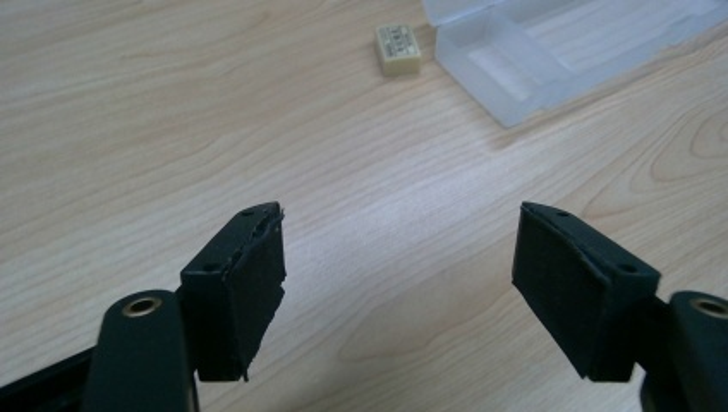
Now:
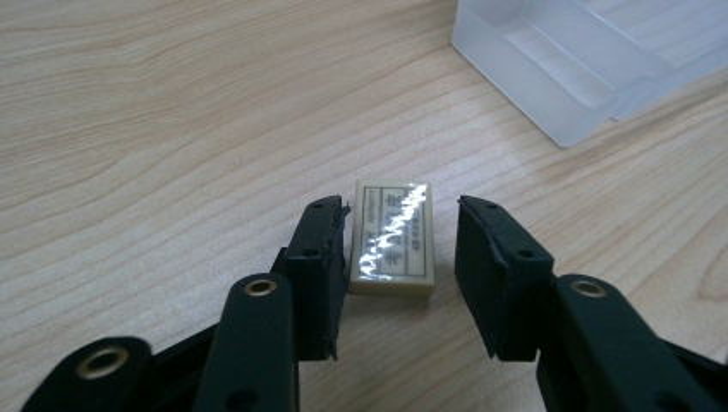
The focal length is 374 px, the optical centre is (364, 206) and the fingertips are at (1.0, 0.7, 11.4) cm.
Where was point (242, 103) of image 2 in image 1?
[292, 102]
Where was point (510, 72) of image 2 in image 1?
[471, 78]
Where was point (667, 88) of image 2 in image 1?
[577, 87]
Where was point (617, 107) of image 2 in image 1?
[540, 100]
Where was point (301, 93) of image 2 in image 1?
[331, 94]
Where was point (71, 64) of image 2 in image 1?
[175, 78]
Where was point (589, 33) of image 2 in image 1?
[528, 50]
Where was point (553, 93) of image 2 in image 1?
[497, 91]
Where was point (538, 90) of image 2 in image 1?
[488, 89]
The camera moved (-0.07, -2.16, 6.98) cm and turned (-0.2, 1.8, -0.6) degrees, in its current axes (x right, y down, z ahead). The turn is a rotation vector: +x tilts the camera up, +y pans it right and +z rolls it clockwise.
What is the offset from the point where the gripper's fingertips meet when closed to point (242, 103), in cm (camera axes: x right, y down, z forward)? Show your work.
Match in image 1: (292, 102)
Lens distortion: small
Corrected for the turn = (292, 102) rotated by (0.2, -1.8, 0.6) degrees = (281, 99)
Parallax in x = 281 - 242 = 39 px
Pixels from centre = 281 - 364 = -83 px
Depth = (focal length * move right - pixels from centre * move ahead) / parallax = (374 * (-0.07) - (-83) * 6.98) / 39 = (-26.18 - (-579.34)) / 39 = 553.16 / 39 = 14.2 cm
Right of the camera = (x - centre x) * depth / focal length = (242 - 364) * 14.2 / 374 = -4.6 cm
Down from the camera = (y - centre y) * depth / focal length = (103 - 206) * 14.2 / 374 = -3.9 cm
Offset = (right, down, depth) - fingertips = (-4.6, -3.9, 14.2) - (1.0, 0.7, 11.4) = (-5.6, -4.6, 2.8) cm
Would the fingertips close on that exact spot? no
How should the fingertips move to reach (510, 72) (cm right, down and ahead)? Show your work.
Match in image 1: (471, 78)
Lens distortion: small
Corrected for the turn = (471, 78) rotated by (0.2, -1.8, 0.6) degrees = (460, 79)
Parallax in x = 460 - 510 = -50 px
Pixels from centre = 460 - 364 = 96 px
Depth = (focal length * move right - pixels from centre * move ahead) / parallax = (374 * (-0.07) - 96 * 6.98) / (-50) = (-26.18 - 670.08) / (-50) = -696.26 / (-50) = 13.9 cm
Right of the camera = (x - centre x) * depth / focal length = (510 - 364) * 13.9 / 374 = 5.4 cm
Down from the camera = (y - centre y) * depth / focal length = (72 - 206) * 13.9 / 374 = -5.0 cm
Offset = (right, down, depth) - fingertips = (5.4, -5.0, 13.9) - (1.0, 0.7, 11.4) = (4.4, -5.7, 2.5) cm
Would the fingertips close on that exact spot? no
